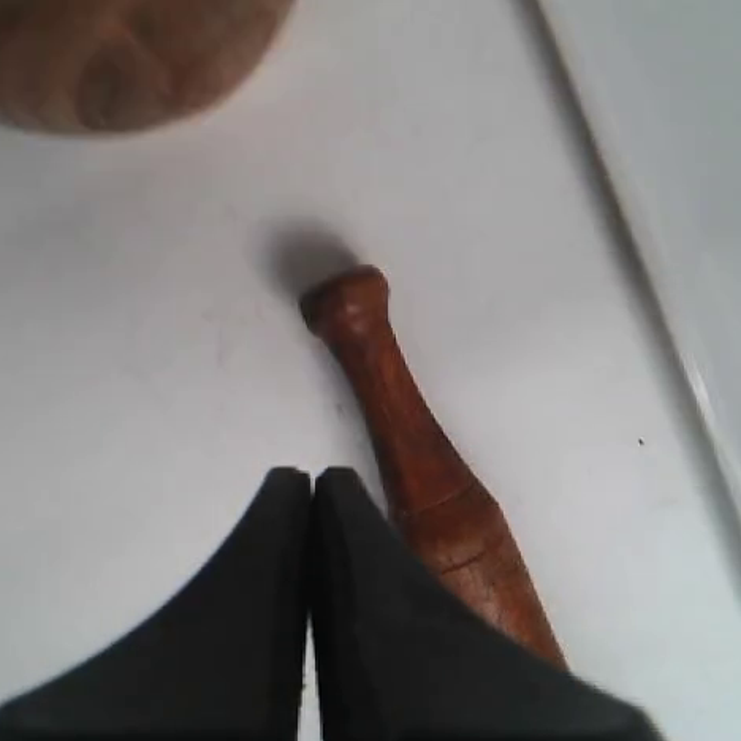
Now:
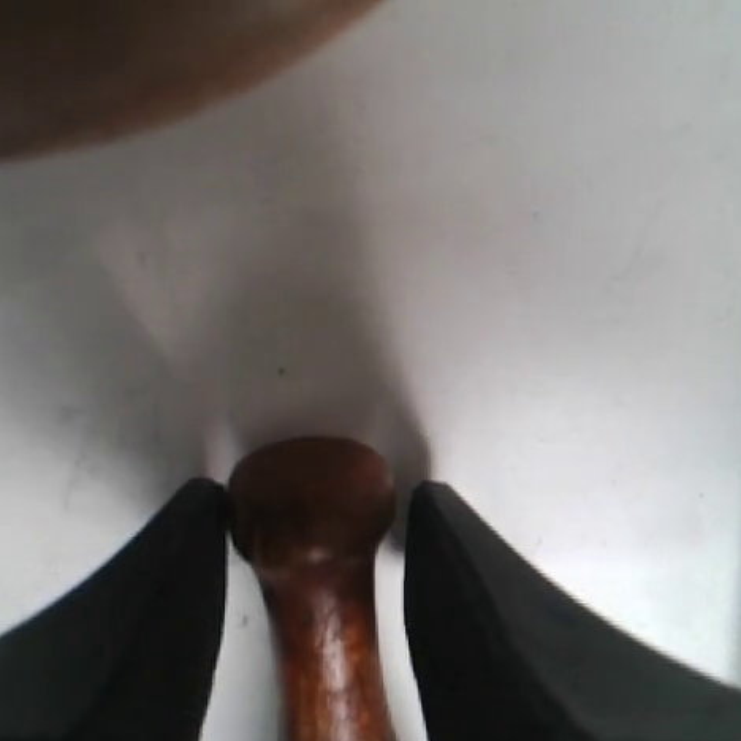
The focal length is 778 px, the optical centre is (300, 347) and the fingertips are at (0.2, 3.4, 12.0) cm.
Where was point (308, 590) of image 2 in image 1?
[353, 327]
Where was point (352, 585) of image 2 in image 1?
[377, 319]
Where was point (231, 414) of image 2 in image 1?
[289, 285]
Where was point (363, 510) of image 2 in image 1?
[371, 290]
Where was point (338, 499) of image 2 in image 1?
[354, 287]
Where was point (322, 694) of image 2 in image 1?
[380, 386]
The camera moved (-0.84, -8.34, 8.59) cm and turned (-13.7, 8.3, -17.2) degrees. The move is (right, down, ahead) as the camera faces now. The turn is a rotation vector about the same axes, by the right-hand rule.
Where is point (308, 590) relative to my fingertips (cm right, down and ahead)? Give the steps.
Same point in image 1: (353, 327)
Lens distortion: small
Without the rotation = (353, 327) rotated by (13.7, -8.3, 17.2) degrees = (273, 139)
Disparity in y = 139 - 590 = -451 px
Pixels from centre = 139 - 347 = -208 px
Depth = (focal length * move down - pixels from centre * move ahead) / disparity = (778 * (-8.34) - (-208) * 8.59) / (-451) = (-6488.52 - (-1786.72)) / (-451) = -4701.8 / (-451) = 10.4 cm
Right of the camera = (x - centre x) * depth / focal length = (308 - 300) * 10.4 / 778 = 0.1 cm
Down from the camera = (y - centre y) * depth / focal length = (590 - 347) * 10.4 / 778 = 3.2 cm
From the fingertips = (right, down, depth) - fingertips = (0.1, 3.2, 10.4) - (0.2, 3.4, 12.0) = (-0.1, -0.2, -1.6) cm
Would closing now pinch that exact spot? yes
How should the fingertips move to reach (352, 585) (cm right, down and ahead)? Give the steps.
Same point in image 1: (377, 319)
Lens distortion: small
Without the rotation = (377, 319) rotated by (13.7, -8.3, 17.2) degrees = (299, 139)
Disparity in y = 139 - 585 = -446 px
Pixels from centre = 139 - 347 = -208 px
Depth = (focal length * move down - pixels from centre * move ahead) / disparity = (778 * (-8.34) - (-208) * 8.59) / (-446) = (-6488.52 - (-1786.72)) / (-446) = -4701.8 / (-446) = 10.5 cm
Right of the camera = (x - centre x) * depth / focal length = (352 - 300) * 10.5 / 778 = 0.7 cm
Down from the camera = (y - centre y) * depth / focal length = (585 - 347) * 10.5 / 778 = 3.2 cm
From the fingertips = (right, down, depth) - fingertips = (0.7, 3.2, 10.5) - (0.2, 3.4, 12.0) = (0.5, -0.2, -1.5) cm
Would closing now pinch that exact spot? yes
